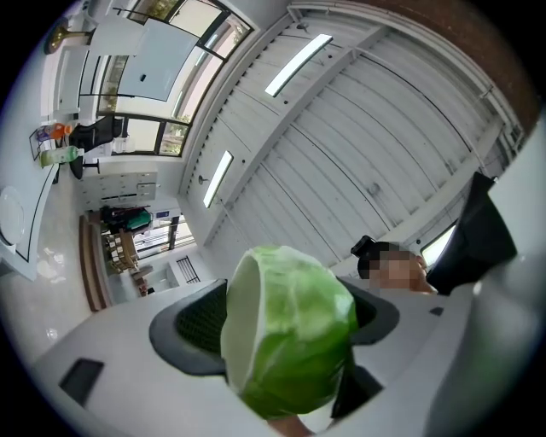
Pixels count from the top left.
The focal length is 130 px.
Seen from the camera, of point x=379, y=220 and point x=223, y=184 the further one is point x=223, y=184.
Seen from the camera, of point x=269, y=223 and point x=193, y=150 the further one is point x=193, y=150.
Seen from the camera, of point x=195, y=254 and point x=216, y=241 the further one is point x=195, y=254.
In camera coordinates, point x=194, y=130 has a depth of 2.4 m.
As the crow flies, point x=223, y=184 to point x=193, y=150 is 1.4 m.
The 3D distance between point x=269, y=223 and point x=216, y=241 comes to 1.8 m.
